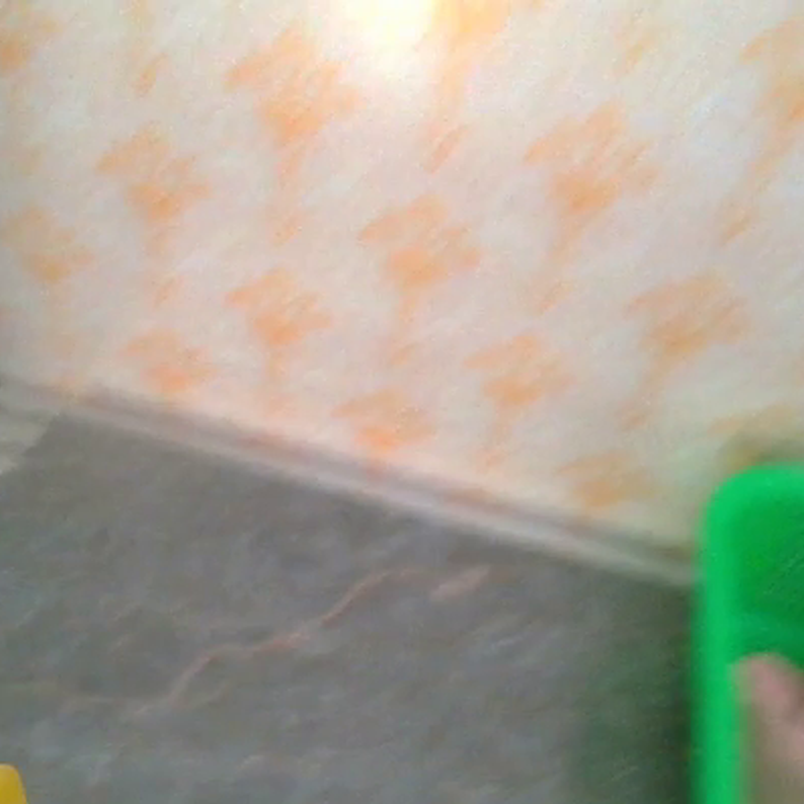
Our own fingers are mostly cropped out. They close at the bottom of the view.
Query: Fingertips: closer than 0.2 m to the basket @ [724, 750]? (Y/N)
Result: N
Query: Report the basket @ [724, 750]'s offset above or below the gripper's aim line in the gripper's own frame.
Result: 0.164 m down
